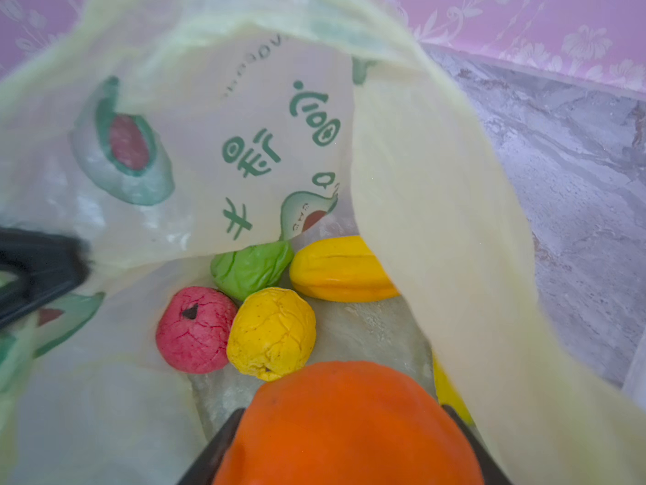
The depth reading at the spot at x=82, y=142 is 0.10 metres.
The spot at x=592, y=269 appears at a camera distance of 0.27 metres.
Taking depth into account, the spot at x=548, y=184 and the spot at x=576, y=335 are 0.15 metres apart.
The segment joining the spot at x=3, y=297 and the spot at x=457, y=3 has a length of 0.55 metres.
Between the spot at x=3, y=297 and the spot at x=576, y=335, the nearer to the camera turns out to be the spot at x=3, y=297.
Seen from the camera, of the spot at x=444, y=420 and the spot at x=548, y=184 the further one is the spot at x=548, y=184.
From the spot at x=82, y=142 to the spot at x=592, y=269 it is 0.37 metres.
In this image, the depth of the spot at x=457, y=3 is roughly 0.43 metres.
